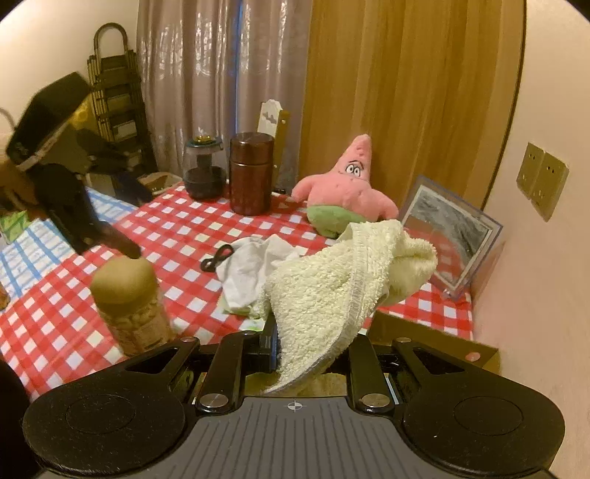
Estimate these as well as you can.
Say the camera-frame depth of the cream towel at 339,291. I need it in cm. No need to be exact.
around 10 cm
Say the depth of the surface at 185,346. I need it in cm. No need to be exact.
around 9 cm
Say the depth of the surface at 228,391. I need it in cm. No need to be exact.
around 6 cm
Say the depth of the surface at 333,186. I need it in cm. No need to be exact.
around 57 cm
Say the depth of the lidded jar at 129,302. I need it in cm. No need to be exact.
around 27 cm
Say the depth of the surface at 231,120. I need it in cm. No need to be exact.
around 163 cm
